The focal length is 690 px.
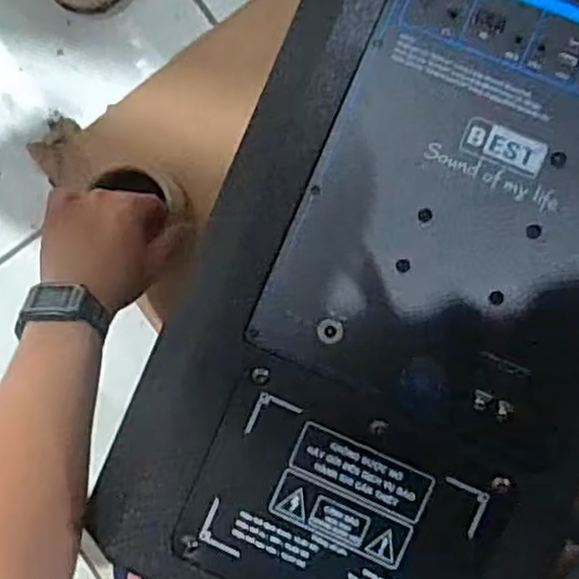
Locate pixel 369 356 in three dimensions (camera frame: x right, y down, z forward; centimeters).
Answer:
(3.8, 3.1, 33.2)

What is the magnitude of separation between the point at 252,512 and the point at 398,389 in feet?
0.307

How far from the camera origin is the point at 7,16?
0.634 m

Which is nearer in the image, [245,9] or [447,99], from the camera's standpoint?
[447,99]

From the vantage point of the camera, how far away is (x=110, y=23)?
0.633 metres

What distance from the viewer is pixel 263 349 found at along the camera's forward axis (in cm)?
33.6

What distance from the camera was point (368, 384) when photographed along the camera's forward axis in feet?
1.095

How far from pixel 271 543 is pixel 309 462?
44 millimetres

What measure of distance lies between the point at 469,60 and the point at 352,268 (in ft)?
0.363

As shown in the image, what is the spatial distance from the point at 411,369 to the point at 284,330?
63 millimetres

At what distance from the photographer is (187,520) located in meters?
0.345

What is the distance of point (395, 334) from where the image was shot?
13.00 inches

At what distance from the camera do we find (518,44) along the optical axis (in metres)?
0.315

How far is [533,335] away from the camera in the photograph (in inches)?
12.94

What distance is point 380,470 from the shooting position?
0.338 meters

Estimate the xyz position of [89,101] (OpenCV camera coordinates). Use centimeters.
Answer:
(-19.2, -18.0, 63.9)

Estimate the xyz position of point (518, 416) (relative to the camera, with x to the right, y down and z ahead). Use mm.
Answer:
(106, 58, 330)

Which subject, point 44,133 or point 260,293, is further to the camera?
point 44,133

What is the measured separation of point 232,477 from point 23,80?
476mm

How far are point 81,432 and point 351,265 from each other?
0.199 metres
